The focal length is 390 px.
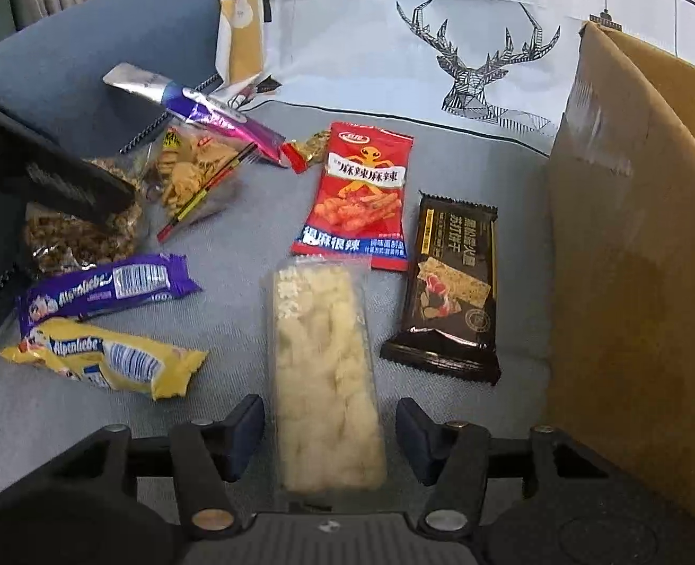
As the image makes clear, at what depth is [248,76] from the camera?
0.411 meters

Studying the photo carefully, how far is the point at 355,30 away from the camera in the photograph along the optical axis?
16.16 inches

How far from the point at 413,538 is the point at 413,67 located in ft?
1.515

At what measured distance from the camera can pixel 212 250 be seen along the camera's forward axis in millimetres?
240

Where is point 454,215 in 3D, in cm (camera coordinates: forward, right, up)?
(23.4, 6.5, 4.1)

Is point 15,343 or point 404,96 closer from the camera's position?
point 15,343

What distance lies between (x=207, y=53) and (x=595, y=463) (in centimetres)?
44.8

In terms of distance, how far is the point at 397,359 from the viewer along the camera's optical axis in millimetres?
185

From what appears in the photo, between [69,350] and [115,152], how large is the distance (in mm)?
185

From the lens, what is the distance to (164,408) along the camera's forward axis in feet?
0.560

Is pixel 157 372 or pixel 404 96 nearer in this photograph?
pixel 157 372

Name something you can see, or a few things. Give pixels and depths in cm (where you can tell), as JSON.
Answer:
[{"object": "clear cracker bag", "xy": [192, 169]}, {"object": "red spicy-strip packet", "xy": [361, 196], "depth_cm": 25.4}, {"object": "open cardboard box", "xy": [653, 254], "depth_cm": 9.9}, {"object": "black biscuit pack", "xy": [451, 286], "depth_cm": 19.9}, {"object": "grey sofa seat", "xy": [239, 254], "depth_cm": 23.6}, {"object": "pale rice-cracker pack", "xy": [327, 376], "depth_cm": 14.2}]

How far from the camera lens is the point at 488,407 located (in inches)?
6.76

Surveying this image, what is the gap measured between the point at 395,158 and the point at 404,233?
0.070 metres

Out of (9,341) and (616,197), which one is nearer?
(616,197)

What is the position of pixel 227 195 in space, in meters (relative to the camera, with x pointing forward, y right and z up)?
(0.264, -0.083, 0.062)

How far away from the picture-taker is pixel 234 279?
0.223 metres

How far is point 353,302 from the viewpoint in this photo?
0.167m
